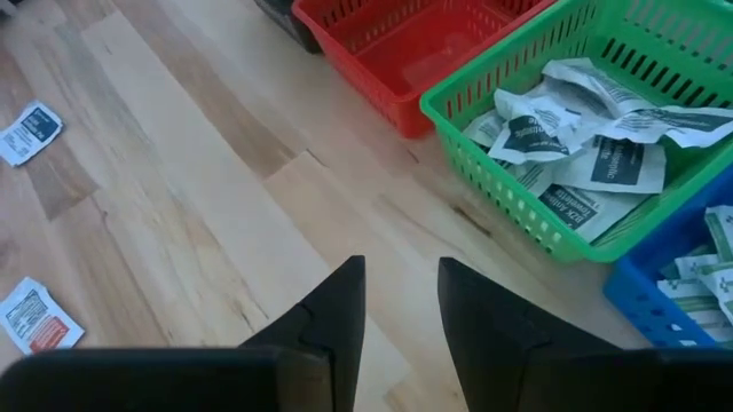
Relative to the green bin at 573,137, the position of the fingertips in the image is lower.
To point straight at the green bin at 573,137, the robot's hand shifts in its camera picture up.
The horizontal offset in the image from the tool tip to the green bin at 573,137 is 95 millimetres right.
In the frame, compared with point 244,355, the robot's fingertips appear higher.
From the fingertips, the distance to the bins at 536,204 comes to 79 millimetres.
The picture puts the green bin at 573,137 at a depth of 190 millimetres.
